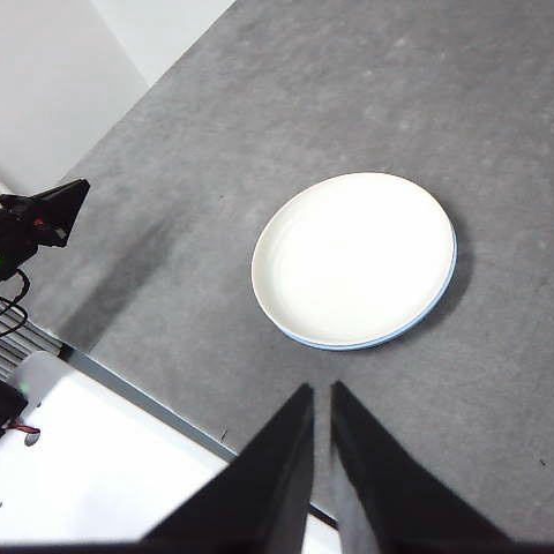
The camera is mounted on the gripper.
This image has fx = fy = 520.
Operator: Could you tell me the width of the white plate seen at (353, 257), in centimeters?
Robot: I'd put it at 19.9 cm.
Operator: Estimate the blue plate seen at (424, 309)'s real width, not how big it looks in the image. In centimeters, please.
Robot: About 19.8 cm.
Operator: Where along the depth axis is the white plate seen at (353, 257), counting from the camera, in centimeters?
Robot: Maybe 52.9 cm.
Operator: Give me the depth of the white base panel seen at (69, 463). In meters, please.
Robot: I'd say 0.514 m.
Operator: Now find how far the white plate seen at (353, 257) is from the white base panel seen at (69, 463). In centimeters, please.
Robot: That's roughly 34.6 cm.
